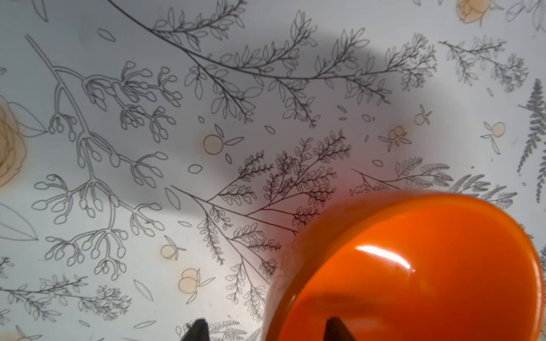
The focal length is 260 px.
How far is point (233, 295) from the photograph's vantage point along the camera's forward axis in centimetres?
13.8

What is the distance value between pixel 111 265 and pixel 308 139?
0.11 m

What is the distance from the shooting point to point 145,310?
12.9cm

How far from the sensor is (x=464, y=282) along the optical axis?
11.4cm

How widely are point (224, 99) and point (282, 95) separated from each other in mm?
28

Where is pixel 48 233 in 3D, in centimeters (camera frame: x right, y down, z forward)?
(-10.3, 2.7, 11.4)

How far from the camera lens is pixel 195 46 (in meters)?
0.11

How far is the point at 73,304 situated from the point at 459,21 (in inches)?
9.20

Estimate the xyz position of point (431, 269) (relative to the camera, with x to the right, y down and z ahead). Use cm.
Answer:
(7.6, 4.5, 12.5)

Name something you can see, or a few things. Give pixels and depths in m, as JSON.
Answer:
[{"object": "orange bowl", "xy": [430, 293], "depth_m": 0.128}]

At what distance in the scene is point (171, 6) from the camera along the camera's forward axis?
4.33 inches

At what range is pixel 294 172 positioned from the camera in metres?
0.13

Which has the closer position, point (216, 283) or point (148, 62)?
point (148, 62)

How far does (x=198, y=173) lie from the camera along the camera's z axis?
12.3 cm

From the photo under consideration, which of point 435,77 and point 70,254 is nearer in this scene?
point 70,254

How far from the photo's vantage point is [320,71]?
12.8 centimetres

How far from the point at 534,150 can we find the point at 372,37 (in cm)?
12.4
